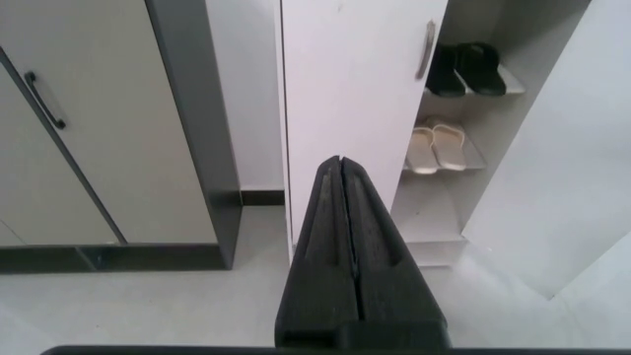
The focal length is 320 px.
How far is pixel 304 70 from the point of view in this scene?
0.495 metres

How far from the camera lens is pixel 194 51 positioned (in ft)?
1.965

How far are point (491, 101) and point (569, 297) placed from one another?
60.4cm

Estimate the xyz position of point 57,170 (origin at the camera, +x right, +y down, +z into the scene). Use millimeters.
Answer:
(-494, -23, 635)

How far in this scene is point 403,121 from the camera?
575 mm

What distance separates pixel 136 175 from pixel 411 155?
0.586 m

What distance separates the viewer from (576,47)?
49.4cm

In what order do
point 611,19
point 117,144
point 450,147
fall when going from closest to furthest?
point 611,19 → point 117,144 → point 450,147

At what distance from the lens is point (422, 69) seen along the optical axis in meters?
0.501

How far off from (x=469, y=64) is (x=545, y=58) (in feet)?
0.437

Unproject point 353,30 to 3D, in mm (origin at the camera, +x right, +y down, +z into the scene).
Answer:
(58, -214, 459)

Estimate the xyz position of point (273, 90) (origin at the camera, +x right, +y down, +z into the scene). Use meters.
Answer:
(-0.095, -0.226, 0.806)

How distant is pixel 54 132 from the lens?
1.885 ft

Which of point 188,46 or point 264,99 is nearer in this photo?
point 188,46

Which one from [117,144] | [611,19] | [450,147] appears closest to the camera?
[611,19]

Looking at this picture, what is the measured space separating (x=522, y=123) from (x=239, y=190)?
0.748m

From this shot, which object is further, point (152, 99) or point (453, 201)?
point (453, 201)

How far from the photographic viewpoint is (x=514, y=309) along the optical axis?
863 millimetres

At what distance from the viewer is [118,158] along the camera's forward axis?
61.2cm

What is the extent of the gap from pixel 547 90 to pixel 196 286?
895 millimetres

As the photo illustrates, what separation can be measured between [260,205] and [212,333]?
405 mm

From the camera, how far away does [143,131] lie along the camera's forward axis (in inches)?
22.39
